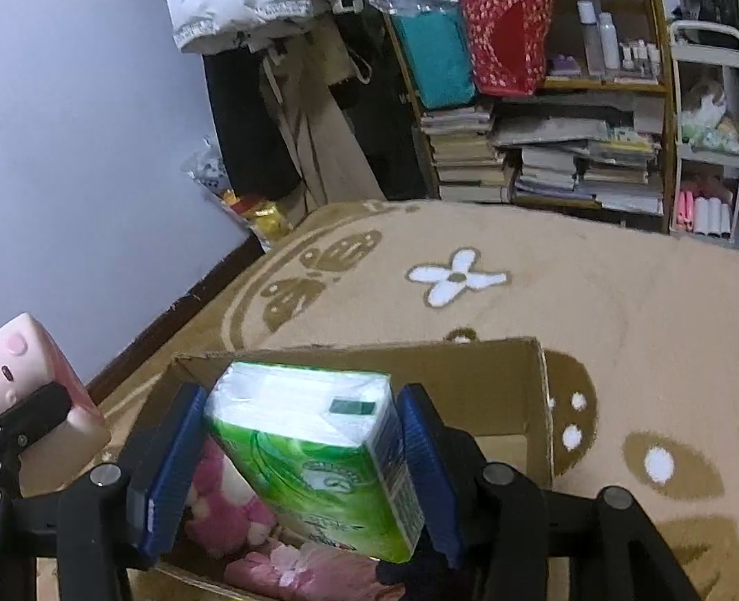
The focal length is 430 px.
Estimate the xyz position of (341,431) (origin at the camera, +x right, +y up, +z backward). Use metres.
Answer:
(-0.006, -0.031, -0.097)

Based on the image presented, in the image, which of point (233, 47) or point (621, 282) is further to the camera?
point (233, 47)

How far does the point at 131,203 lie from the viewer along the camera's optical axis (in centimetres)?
104.8

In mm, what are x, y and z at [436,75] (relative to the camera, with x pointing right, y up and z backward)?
(177, 532, -913)

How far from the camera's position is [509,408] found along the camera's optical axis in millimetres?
255

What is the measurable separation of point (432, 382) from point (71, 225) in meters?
1.099

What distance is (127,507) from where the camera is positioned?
0.065 meters

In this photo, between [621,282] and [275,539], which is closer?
[275,539]

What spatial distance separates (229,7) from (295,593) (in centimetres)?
89.0

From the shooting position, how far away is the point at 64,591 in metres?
0.040

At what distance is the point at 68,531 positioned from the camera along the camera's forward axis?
52mm

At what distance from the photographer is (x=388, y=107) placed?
3.673 ft

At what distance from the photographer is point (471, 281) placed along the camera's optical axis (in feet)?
1.386

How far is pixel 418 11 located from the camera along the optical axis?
0.805 m

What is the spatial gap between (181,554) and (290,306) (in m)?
0.305

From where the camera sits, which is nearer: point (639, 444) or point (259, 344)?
point (639, 444)

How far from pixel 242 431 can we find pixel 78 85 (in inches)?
47.15
